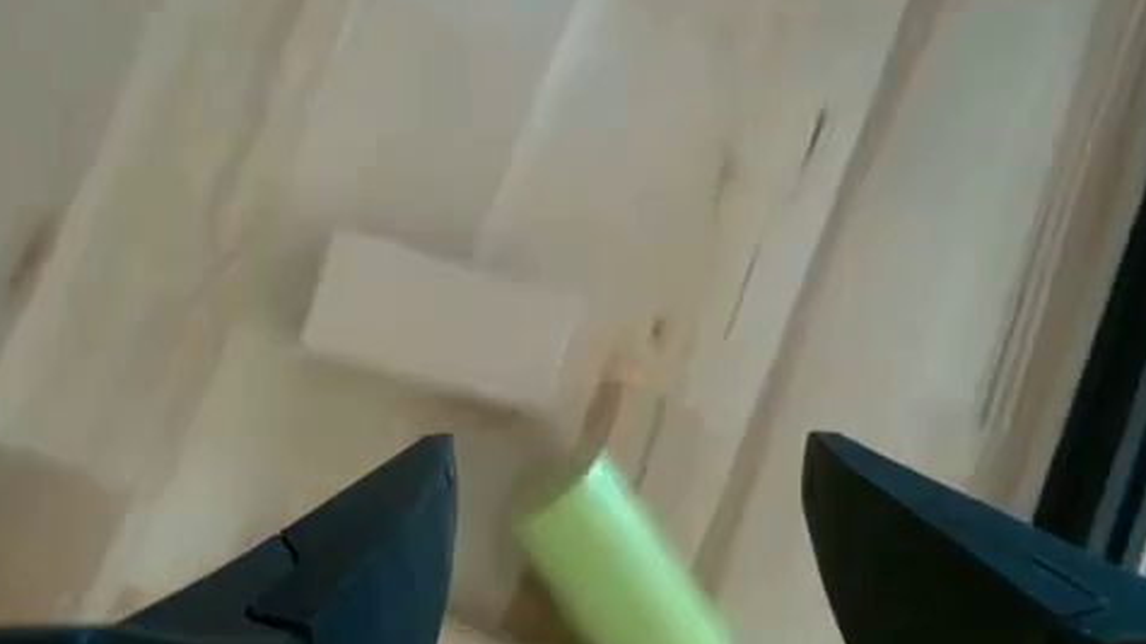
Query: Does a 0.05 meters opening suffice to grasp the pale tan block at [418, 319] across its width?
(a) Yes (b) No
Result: (a)
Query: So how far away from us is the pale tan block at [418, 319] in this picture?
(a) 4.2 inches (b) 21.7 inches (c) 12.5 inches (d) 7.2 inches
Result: (d)
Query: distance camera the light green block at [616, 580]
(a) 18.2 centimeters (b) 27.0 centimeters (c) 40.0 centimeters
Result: (a)
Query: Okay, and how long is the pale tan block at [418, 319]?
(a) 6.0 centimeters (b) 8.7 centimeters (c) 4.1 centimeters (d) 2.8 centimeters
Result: (a)
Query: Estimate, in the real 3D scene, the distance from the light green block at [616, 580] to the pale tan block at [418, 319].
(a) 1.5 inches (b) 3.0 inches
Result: (b)
